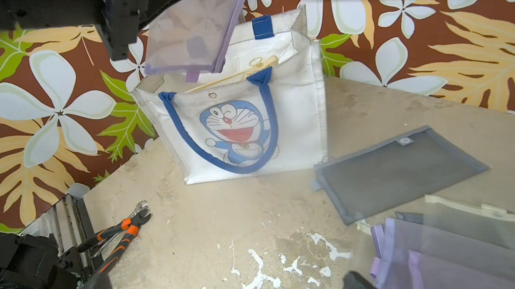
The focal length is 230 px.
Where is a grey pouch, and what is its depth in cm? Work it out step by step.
Pixel: (374, 180)
Edges: (329, 196), (458, 148)
Size in pixels = sqrt((458 - 329)^2 + (196 - 148)^2) = 138 px
Real size ≈ 22.8 cm
Depth = focal length * real size / size in pixels = 230 * 22.8 / 138 = 38.0 cm
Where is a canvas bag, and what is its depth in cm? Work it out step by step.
Pixel: (249, 126)
Edges: (163, 141), (323, 76)
Size in pixels = sqrt((323 - 163)^2 + (141 - 76)^2) = 173 px
Real size ≈ 30.3 cm
Depth = focal length * real size / size in pixels = 230 * 30.3 / 173 = 40.3 cm
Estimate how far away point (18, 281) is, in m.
0.342
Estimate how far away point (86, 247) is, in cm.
49.7
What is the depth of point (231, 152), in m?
0.488
